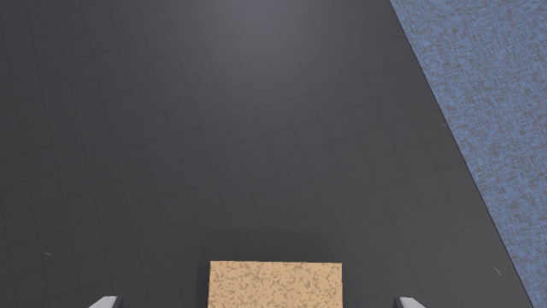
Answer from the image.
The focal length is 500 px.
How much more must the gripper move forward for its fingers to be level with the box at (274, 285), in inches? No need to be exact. About 8 inches.
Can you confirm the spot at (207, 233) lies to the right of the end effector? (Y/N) N.
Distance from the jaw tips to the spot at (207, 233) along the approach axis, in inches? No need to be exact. About 10 inches.
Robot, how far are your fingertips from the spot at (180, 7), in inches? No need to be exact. About 16 inches.
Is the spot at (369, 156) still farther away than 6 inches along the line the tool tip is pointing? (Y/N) Y.
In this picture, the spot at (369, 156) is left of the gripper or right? Right.
